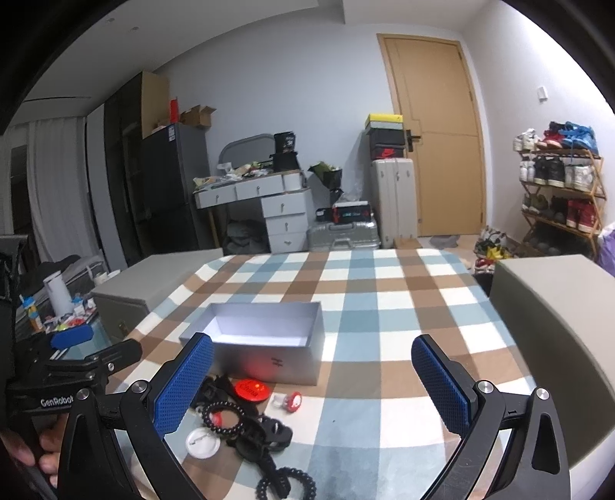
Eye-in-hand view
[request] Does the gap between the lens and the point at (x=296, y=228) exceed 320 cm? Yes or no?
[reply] No
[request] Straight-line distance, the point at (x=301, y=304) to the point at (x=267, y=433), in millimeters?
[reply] ~187 mm
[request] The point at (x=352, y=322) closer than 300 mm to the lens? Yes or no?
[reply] No
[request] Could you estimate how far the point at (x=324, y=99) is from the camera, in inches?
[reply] ~69.0 in
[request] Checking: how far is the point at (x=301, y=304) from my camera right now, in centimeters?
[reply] ~32.9 cm
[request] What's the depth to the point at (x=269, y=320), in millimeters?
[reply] ~347 mm
